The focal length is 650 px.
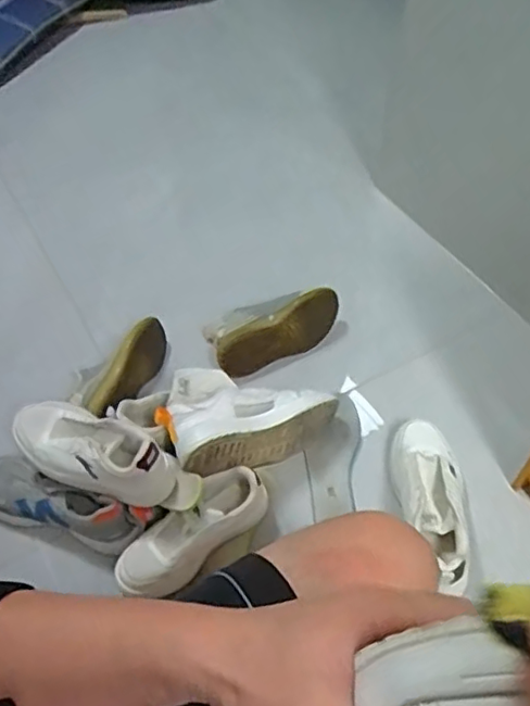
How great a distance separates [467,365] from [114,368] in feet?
2.089

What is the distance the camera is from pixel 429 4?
1367 mm

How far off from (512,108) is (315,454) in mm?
909

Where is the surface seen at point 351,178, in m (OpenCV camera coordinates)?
(0.202, -0.409, 1.551)

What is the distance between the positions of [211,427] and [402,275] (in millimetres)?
642

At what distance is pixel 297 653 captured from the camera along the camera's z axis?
0.283 meters

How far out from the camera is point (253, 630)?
299 mm

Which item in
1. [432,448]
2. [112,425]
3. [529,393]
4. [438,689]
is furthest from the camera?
[529,393]

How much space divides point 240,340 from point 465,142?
760mm

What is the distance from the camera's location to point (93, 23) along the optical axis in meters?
2.123

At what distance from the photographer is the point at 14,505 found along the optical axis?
0.978m

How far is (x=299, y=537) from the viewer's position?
60.6cm

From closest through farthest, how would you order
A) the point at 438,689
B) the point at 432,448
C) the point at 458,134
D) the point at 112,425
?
the point at 438,689, the point at 112,425, the point at 432,448, the point at 458,134

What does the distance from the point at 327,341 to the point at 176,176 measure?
0.532m

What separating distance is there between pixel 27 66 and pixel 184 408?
4.931 ft

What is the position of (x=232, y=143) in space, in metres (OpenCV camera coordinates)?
(-0.077, -0.495, 1.562)

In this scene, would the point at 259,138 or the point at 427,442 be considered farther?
the point at 259,138

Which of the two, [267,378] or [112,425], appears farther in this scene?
[267,378]

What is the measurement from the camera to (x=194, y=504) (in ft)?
2.947

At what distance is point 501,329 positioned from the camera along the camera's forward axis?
1245 mm

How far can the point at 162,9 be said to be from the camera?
221.6 cm

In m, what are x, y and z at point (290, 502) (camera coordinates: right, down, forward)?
(0.041, 0.241, 1.040)

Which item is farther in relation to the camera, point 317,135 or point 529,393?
point 317,135
